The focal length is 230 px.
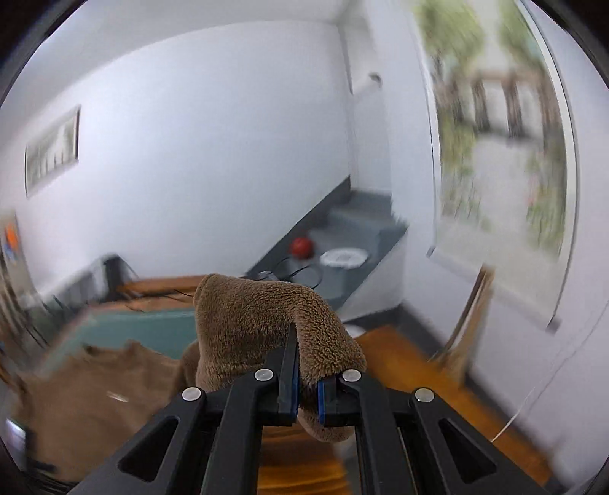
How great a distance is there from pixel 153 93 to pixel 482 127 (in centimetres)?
260.5

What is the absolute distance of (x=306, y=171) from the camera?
2075 mm

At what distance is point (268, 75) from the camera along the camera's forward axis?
5.474 feet

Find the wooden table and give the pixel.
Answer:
[404,365]

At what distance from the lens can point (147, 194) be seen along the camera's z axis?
1761mm

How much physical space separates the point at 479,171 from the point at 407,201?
647 millimetres

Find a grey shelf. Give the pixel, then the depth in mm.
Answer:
(350,236), 1766 mm

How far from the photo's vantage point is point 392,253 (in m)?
1.532

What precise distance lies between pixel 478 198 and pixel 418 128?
0.567 meters

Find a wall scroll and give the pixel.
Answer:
[503, 152]

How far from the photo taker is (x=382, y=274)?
5.185 feet

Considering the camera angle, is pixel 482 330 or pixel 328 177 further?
pixel 328 177

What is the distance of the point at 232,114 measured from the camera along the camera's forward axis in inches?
68.22

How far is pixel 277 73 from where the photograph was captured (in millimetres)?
1676

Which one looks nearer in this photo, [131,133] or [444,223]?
[444,223]

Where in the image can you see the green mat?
(144, 328)

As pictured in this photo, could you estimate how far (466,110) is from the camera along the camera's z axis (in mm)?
665

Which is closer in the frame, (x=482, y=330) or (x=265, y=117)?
(x=482, y=330)

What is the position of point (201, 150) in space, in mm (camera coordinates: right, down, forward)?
(-961, -1061, 1778)

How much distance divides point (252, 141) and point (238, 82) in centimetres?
65.4

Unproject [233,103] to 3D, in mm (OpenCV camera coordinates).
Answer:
(-688, -1511, 1701)
